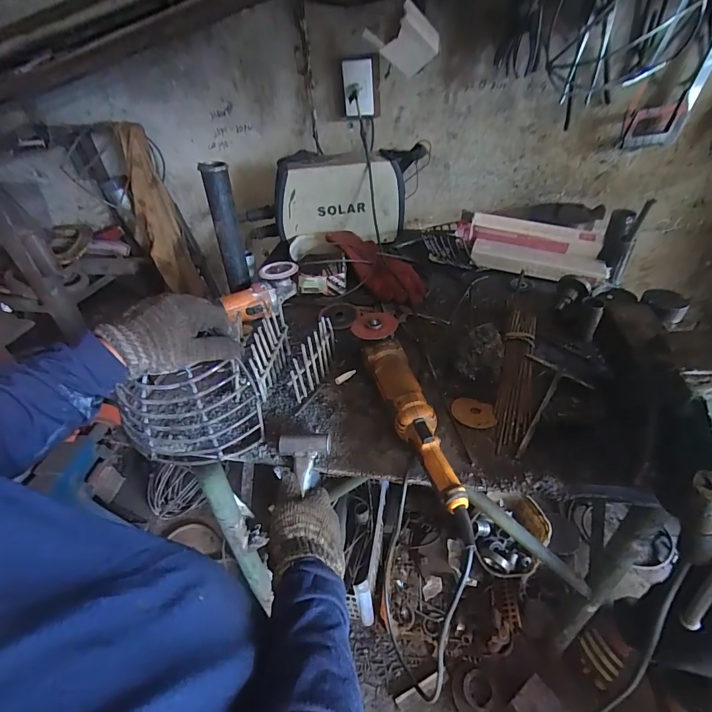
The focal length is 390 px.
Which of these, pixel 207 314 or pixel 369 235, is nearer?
pixel 207 314

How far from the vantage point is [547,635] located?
1.02 metres

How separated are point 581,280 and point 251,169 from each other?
1.01 m

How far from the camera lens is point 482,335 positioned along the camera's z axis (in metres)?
0.60

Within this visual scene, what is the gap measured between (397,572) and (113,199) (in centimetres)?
143.0

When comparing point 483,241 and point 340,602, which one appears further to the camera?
point 483,241

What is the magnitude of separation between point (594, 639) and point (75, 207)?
2.12 meters

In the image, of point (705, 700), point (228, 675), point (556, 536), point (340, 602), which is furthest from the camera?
point (556, 536)

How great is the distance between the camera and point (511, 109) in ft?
3.33

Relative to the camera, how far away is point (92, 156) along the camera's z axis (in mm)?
1215

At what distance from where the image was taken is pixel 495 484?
1.665ft

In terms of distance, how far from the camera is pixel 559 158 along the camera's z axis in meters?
1.05

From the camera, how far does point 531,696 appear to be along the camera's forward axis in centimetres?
90.0

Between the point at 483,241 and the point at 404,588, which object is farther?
the point at 404,588

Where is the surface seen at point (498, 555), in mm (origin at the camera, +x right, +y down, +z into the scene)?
(392, 546, 1027)

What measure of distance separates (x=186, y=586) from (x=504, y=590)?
1.08 metres

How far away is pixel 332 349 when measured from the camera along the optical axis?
732 millimetres

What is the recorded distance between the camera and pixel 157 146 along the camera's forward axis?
3.986 ft

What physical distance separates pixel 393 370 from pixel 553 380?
27.2 cm

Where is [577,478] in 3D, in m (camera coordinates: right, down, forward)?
(0.291, 0.160, 0.487)

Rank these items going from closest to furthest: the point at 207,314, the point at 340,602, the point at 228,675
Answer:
the point at 228,675 → the point at 340,602 → the point at 207,314

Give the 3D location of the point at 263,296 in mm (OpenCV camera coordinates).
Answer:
(-189, -123, 824)

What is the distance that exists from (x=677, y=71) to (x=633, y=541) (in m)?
1.02
